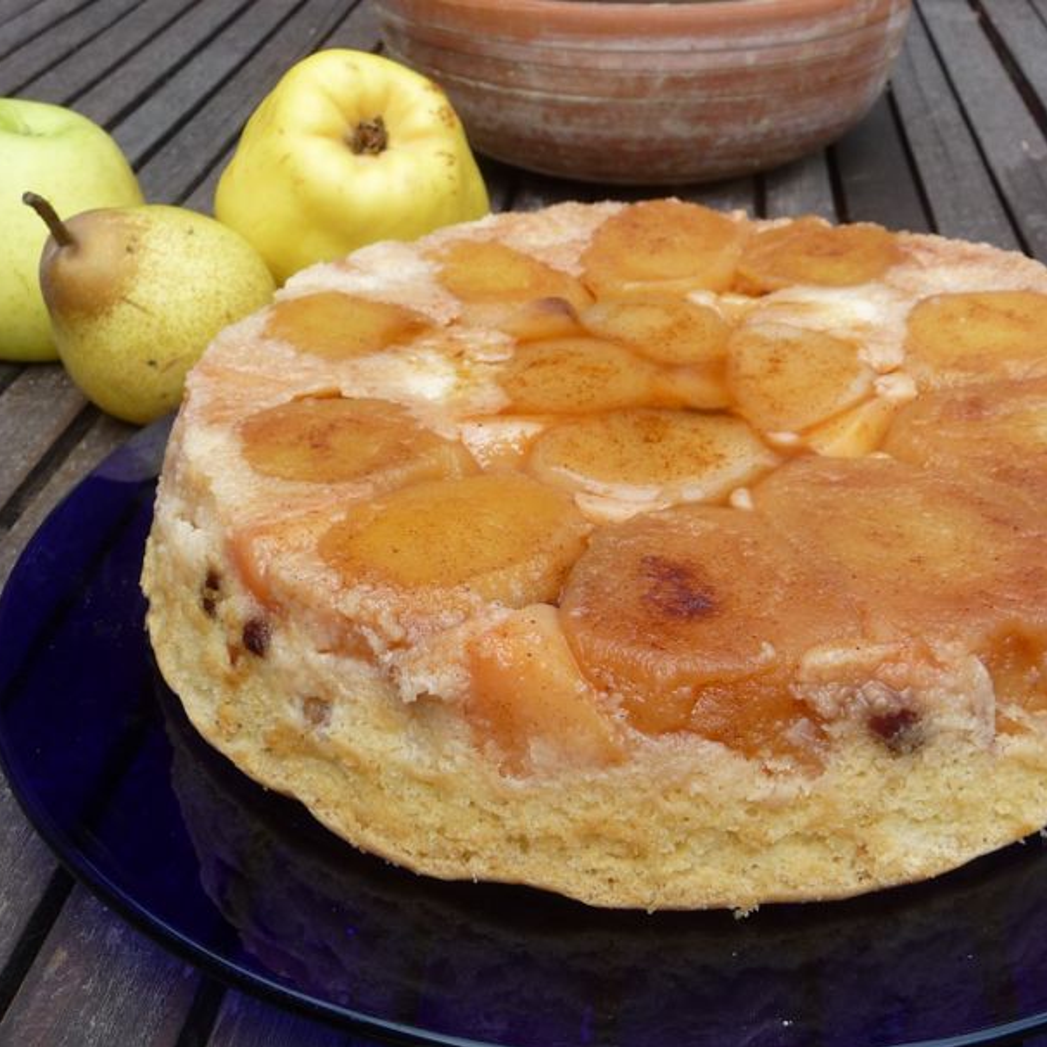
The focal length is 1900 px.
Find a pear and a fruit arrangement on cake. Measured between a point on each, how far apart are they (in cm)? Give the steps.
Pear: pixel (142, 298), depth ~ 55.6 cm
Fruit arrangement on cake: pixel (679, 555), depth ~ 40.4 cm
Difference in the image plane ~ 17.4 cm
Depth difference = 55.6 - 40.4 = 15.2 cm
Total distance = sqrt(difference in the image plane**2 + depth difference**2) = sqrt(17.4**2 + 15.2**2) = 23.1 cm
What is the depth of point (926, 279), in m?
0.508
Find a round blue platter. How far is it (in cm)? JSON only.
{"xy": [702, 964], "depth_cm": 38.4}
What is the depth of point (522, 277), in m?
0.510
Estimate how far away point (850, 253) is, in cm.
52.0
